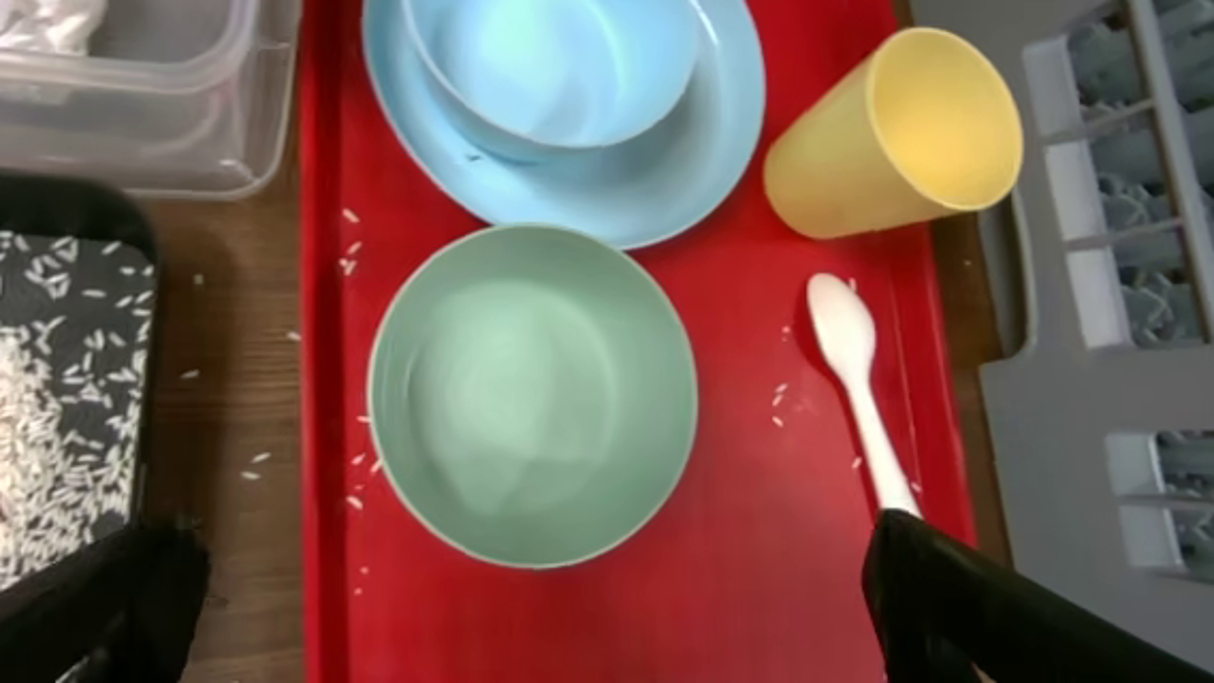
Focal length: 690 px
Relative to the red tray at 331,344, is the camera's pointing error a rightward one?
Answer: yes
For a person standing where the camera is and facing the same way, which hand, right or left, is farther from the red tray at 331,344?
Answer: right
